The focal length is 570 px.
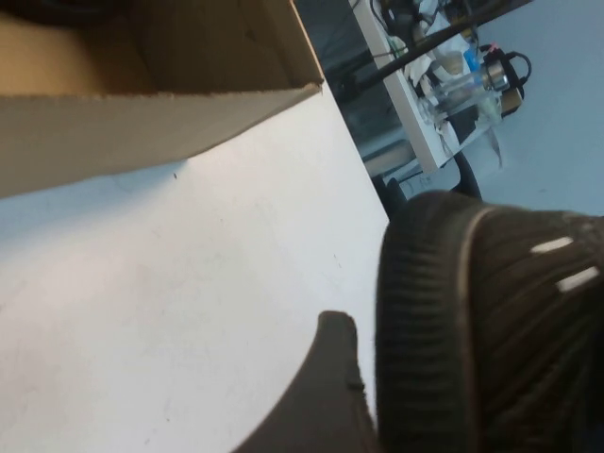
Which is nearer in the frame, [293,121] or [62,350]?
[62,350]

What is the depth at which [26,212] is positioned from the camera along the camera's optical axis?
1.016ft

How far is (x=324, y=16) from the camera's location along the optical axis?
147.9 centimetres

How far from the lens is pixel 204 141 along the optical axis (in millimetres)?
384

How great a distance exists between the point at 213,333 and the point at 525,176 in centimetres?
234.1

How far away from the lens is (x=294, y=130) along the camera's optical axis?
2.110 ft

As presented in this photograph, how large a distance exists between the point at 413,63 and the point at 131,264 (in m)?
1.091

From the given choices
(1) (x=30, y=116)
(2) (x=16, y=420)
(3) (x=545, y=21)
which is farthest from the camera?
(3) (x=545, y=21)

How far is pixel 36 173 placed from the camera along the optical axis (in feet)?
0.891

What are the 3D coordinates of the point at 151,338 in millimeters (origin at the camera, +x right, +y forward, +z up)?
(-90, 352, -61)

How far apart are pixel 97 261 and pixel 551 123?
7.867 ft

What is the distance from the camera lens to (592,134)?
2.333 meters

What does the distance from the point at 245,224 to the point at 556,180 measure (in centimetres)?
226.1

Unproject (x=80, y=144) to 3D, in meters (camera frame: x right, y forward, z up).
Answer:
(-0.095, 0.251, 0.041)

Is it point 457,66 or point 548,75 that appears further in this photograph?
point 548,75

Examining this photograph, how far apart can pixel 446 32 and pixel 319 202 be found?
498 mm

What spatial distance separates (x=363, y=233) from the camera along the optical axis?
70.7cm

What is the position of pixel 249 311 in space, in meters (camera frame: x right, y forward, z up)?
(-0.038, 0.447, -0.057)

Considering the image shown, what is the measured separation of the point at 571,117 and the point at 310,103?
1.989m

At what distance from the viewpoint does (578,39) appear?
225.9 centimetres

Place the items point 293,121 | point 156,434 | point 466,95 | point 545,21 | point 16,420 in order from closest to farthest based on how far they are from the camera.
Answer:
point 16,420
point 156,434
point 293,121
point 466,95
point 545,21

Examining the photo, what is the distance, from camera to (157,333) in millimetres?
357

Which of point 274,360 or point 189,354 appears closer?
point 189,354
